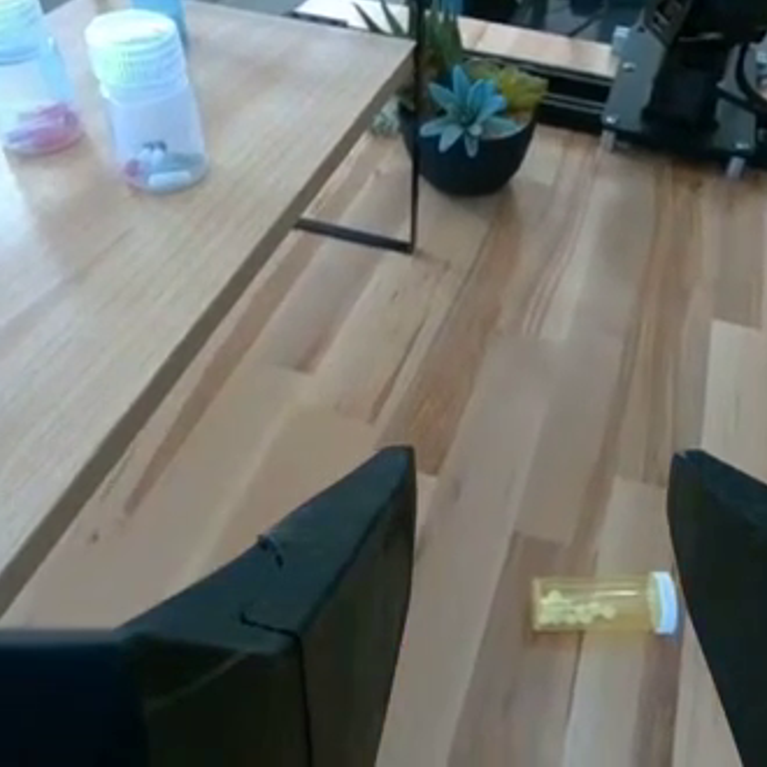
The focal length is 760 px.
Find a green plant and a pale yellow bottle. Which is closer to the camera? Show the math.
Green plant: at (470, 119), depth ≈ 50.6 cm
Pale yellow bottle: at (614, 603), depth ≈ 35.5 cm
Depths: 35.5 < 50.6
Closer: pale yellow bottle
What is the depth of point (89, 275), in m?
0.272
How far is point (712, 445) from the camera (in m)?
0.427
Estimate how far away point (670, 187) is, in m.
0.614
